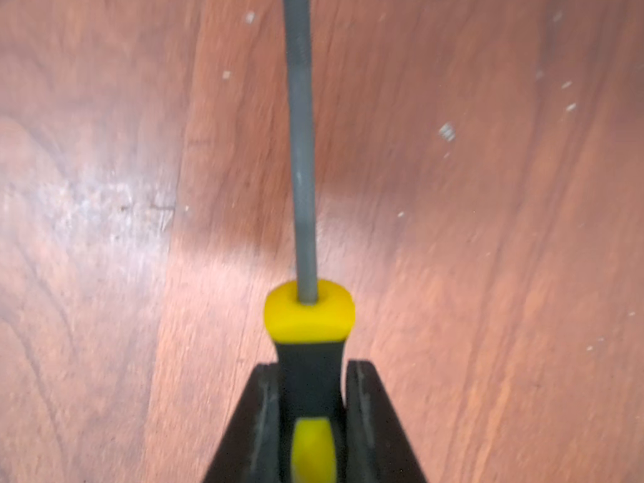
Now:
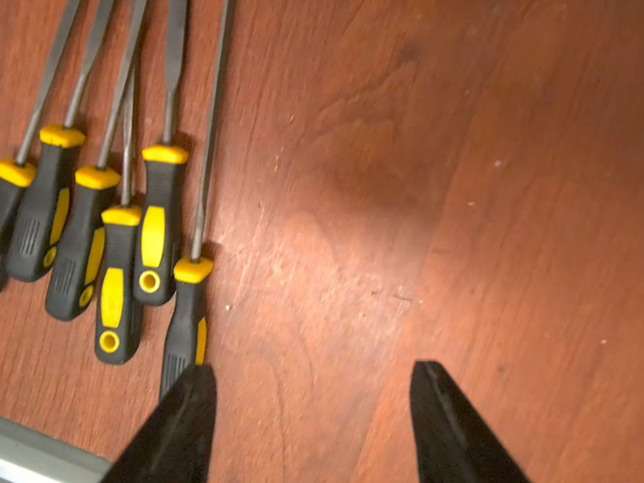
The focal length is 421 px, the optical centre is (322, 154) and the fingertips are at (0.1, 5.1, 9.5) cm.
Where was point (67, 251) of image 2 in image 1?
out of view
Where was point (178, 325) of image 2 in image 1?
out of view
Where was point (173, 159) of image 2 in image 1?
out of view
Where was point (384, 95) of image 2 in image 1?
out of view
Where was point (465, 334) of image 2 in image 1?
[247, 236]
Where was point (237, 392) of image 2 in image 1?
out of view
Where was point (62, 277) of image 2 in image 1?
out of view
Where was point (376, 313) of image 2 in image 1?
[133, 233]
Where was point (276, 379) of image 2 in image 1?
[20, 339]
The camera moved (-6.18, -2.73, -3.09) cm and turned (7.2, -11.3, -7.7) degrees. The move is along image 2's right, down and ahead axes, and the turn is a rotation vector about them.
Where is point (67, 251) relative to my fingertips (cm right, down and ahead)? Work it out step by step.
Match in image 1: out of view, so can't triangulate
Depth by eye ≈ 16.9 cm
Right of the camera ≈ -10.2 cm
Down from the camera ≈ 3.7 cm
Offset = (right, down, depth) - fingertips = (-10.2, 3.7, 16.9) - (0.1, 5.1, 9.5) = (-10.3, -1.4, 7.4) cm
Between the fingers? no
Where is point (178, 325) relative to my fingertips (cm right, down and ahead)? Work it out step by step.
Match in image 1: out of view, so can't triangulate
Depth by eye ≈ 17.0 cm
Right of the camera ≈ -5.8 cm
Down from the camera ≈ 6.5 cm
Offset = (right, down, depth) - fingertips = (-5.8, 6.5, 17.0) - (0.1, 5.1, 9.5) = (-5.9, 1.4, 7.5) cm
Between the fingers? no
